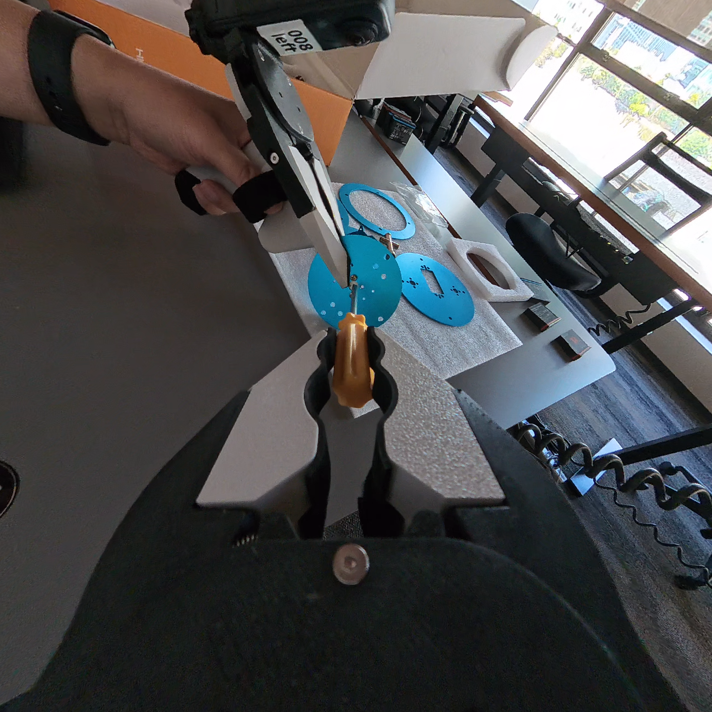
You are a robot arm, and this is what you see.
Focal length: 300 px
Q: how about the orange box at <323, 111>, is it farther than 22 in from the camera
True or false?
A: False.
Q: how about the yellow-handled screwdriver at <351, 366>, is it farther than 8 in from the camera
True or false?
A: False.
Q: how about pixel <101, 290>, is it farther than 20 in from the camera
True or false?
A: False.
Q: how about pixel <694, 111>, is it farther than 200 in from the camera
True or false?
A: False.
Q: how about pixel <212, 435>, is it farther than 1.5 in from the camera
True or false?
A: True.
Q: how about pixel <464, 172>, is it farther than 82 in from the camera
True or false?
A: True.
